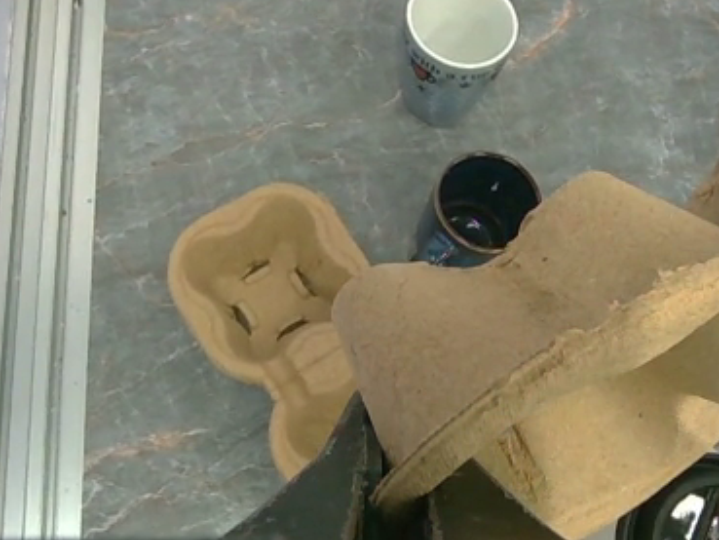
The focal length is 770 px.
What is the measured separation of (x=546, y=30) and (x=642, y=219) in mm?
503

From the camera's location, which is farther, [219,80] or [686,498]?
[219,80]

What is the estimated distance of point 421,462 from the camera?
0.091 meters

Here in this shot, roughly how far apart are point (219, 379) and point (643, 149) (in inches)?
13.45

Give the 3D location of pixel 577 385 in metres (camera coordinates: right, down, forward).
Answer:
(0.028, 0.015, 0.095)

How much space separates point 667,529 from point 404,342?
296 mm

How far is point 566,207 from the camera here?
0.123m

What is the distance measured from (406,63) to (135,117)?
185 millimetres

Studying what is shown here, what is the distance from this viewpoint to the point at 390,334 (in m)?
0.107

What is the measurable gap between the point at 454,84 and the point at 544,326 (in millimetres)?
396

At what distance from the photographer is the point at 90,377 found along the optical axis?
0.467 m

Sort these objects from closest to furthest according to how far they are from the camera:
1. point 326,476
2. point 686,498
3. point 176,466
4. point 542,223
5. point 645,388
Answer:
point 326,476 < point 542,223 < point 645,388 < point 686,498 < point 176,466

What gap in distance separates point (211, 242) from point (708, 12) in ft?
1.431

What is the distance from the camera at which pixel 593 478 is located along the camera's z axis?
170 millimetres

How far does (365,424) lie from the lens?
0.397 ft

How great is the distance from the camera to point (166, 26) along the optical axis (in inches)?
21.72

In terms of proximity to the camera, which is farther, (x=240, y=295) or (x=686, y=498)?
(x=240, y=295)

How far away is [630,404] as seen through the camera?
0.171m

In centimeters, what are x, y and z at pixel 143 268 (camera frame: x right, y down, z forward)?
(-13.6, -0.1, 49.2)

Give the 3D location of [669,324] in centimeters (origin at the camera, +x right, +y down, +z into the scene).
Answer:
(4.0, 0.7, 9.6)

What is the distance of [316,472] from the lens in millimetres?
101

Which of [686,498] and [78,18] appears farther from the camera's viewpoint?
[78,18]

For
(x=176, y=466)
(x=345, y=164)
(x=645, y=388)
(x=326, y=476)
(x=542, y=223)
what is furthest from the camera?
(x=345, y=164)
